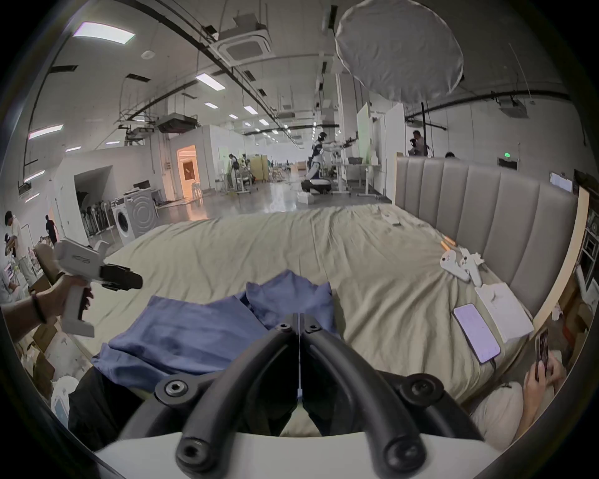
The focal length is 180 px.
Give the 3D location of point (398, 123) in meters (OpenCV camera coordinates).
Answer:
(1.586, -1.860, 2.142)

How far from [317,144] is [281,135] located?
12.406 ft

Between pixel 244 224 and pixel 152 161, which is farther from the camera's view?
pixel 152 161

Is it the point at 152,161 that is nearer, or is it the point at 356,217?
the point at 356,217

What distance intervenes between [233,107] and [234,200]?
475.8cm

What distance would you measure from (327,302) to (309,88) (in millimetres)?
8885

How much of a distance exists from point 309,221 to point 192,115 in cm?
838.8

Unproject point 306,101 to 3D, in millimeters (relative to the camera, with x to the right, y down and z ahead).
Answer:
(301, -6113, 6272)

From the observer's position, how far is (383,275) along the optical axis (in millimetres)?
469

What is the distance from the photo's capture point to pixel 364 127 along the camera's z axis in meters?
3.518

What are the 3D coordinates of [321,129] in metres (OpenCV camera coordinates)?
(0.929, -4.616, 6.504)

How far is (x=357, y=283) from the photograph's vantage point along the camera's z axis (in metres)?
0.458

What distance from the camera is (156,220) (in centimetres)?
234.0

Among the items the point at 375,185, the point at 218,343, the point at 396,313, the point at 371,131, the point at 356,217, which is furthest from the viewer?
the point at 375,185

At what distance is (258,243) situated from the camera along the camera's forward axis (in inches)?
28.99

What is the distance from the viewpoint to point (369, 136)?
3394mm

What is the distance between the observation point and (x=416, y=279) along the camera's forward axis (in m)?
0.427

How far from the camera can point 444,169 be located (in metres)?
0.583

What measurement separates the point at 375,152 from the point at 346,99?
10.055 feet

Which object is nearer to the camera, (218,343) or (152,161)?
(218,343)

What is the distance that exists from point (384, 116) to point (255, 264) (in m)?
3.762

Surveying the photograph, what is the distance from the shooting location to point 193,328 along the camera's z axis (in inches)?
13.04

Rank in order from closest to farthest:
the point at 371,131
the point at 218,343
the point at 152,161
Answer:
the point at 218,343
the point at 371,131
the point at 152,161
